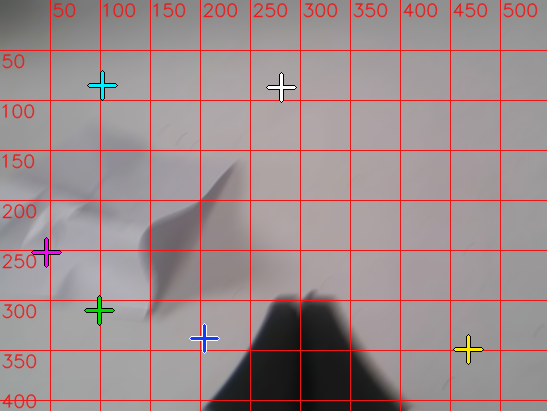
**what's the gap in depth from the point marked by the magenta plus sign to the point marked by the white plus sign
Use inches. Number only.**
4.5

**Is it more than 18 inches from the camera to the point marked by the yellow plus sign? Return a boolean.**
false

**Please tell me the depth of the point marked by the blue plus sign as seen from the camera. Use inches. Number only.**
10.5

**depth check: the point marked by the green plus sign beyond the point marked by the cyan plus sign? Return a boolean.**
false

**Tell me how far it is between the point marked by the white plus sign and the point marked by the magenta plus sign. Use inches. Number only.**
8.1

